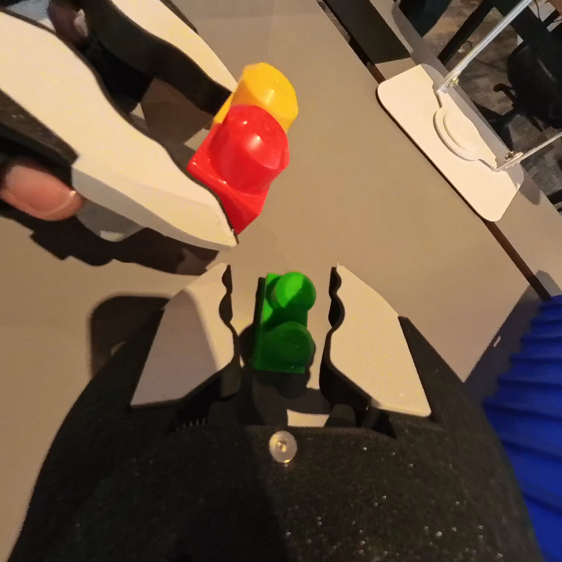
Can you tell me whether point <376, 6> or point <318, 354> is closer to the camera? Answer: point <318, 354>
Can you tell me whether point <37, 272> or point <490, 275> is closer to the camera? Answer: point <37, 272>
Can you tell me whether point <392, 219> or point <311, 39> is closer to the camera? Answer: point <392, 219>
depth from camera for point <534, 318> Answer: 26.4 cm
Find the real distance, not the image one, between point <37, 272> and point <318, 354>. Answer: 18.5 cm
